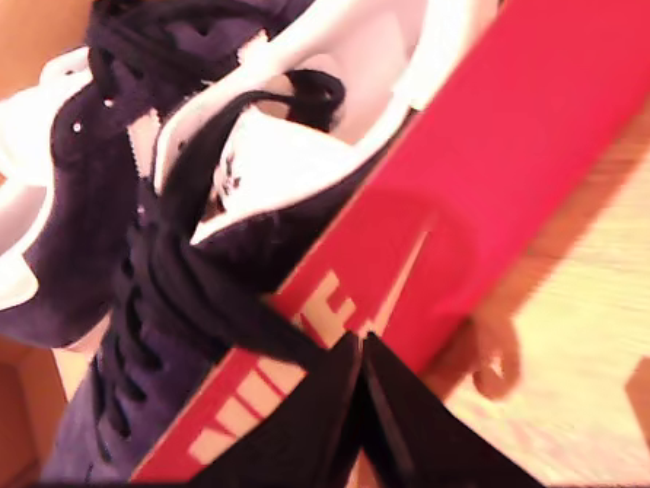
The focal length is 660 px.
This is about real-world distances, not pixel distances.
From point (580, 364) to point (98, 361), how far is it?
17.0 centimetres

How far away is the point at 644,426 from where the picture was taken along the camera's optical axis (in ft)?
0.598

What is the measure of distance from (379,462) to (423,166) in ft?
0.293

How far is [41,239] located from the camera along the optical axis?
0.872 ft

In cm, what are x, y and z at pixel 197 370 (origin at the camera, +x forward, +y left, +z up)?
(20.2, 3.8, -3.8)

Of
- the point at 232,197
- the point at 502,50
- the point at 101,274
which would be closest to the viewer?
the point at 502,50

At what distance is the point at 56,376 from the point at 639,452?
0.276 meters

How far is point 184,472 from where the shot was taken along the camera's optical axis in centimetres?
18.3

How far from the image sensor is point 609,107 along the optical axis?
0.668 ft

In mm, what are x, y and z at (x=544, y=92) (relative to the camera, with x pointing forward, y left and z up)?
(182, -61, 43)

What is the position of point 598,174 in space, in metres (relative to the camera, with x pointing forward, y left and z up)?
(0.216, -0.091, 0.023)

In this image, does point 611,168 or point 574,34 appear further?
point 611,168

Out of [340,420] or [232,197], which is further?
[232,197]

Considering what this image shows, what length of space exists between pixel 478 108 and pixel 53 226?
0.176 m

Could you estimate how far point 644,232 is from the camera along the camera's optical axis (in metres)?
0.200

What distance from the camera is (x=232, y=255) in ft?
0.630

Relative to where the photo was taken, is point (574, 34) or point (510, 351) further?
point (510, 351)

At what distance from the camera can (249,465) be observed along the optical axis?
0.084 metres

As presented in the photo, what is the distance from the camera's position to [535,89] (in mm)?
179

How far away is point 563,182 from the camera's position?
0.213 m

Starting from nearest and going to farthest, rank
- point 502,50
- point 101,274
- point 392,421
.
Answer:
point 392,421 < point 502,50 < point 101,274

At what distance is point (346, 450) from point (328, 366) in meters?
0.016

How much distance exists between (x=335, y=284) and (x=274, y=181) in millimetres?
39
